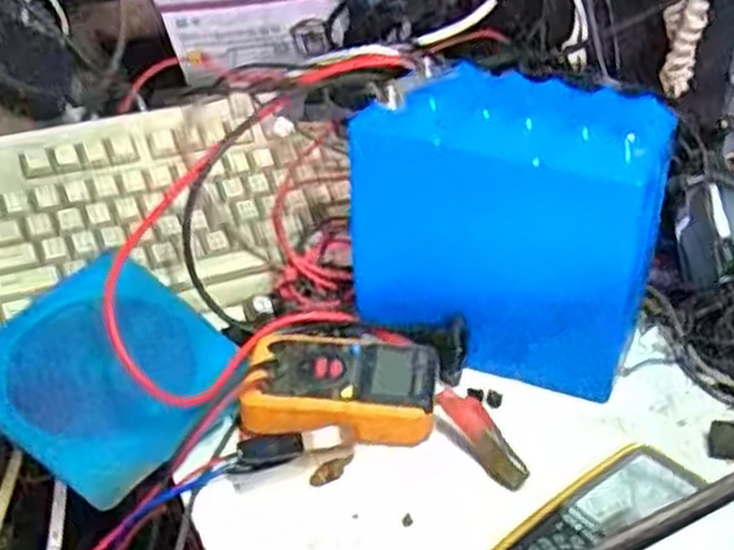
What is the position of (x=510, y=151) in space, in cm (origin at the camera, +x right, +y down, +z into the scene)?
(8.2, -7.1, 52.0)

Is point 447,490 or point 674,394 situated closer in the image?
point 447,490

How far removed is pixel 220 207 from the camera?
0.684 m

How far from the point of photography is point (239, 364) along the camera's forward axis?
571 millimetres

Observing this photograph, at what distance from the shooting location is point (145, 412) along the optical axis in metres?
0.562

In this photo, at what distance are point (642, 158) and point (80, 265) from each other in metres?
0.378

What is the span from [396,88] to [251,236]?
0.579ft

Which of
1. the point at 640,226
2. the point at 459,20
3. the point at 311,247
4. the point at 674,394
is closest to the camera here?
the point at 640,226

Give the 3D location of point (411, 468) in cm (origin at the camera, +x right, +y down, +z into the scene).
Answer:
(2.6, 11.2, 53.2)

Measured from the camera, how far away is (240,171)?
0.703 m

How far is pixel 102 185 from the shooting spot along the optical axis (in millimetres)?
673

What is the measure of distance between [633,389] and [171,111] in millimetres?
389

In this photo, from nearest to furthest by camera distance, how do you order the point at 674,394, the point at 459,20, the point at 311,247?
the point at 674,394
the point at 311,247
the point at 459,20

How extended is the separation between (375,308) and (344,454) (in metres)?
0.106

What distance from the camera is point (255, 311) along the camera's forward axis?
63.8 cm

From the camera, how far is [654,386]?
23.23 inches

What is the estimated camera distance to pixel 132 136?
690 millimetres

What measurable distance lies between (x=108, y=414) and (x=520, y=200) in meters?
0.275

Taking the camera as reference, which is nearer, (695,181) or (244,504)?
(244,504)

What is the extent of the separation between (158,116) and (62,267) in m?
0.133

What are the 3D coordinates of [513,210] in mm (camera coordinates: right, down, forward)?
(86, -38, 537)

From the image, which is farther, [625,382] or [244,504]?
[625,382]

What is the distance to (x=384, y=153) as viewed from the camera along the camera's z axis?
1.810 feet
